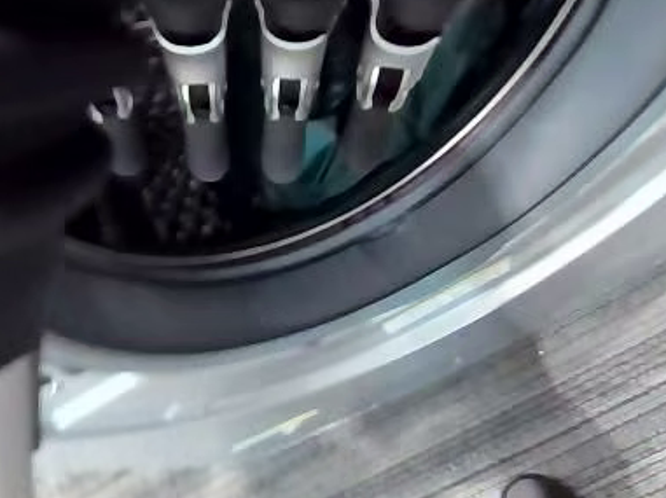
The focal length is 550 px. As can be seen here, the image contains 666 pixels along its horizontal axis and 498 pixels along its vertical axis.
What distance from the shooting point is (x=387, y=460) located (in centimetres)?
58.5

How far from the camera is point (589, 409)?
21.71 inches

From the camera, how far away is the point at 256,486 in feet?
2.015

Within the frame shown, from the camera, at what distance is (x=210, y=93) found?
146 millimetres

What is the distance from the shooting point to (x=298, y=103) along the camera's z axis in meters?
0.150

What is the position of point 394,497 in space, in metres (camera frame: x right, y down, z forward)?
(0.064, 0.263, 0.572)

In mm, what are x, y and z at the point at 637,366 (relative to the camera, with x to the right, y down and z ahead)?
(288, 114, 552)

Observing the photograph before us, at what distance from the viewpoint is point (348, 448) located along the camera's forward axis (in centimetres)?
60.0

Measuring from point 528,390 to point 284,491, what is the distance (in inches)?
11.29

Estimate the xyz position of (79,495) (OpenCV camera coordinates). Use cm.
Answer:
(-33.3, 32.5, 67.3)

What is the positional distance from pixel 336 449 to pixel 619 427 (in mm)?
278

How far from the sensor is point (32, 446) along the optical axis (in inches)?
2.92

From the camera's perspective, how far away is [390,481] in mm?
578

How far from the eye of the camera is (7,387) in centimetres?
6.5
